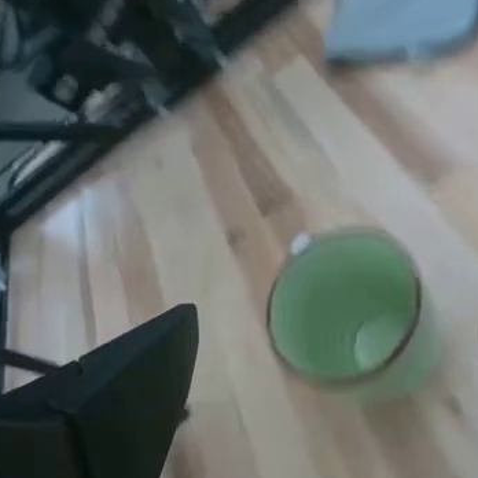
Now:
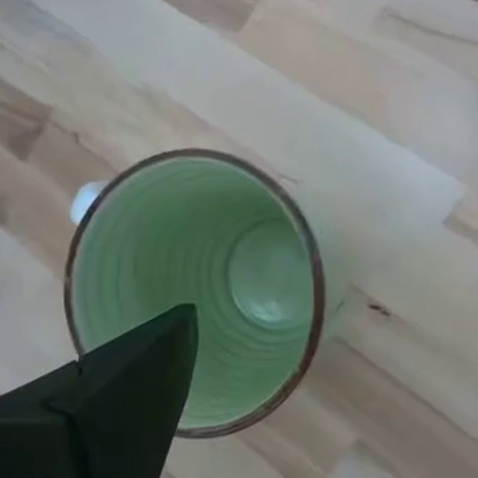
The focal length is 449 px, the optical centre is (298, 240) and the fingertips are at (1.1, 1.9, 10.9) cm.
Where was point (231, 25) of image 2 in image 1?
[425, 181]
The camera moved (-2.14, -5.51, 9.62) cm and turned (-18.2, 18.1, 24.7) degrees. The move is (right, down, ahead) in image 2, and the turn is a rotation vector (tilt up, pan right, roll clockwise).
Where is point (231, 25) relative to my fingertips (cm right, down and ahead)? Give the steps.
Match in image 1: (425, 181)
Lens distortion: small, but the parallax is too slight for a reliable depth
Depth ≈ 24.8 cm
Right of the camera ≈ -3.8 cm
Down from the camera ≈ -12.0 cm
From the fingertips = (right, down, depth) - fingertips = (-3.8, -12.0, 24.8) - (1.1, 1.9, 10.9) = (-4.9, -13.9, 13.9) cm
Would the fingertips close on that exact spot? no
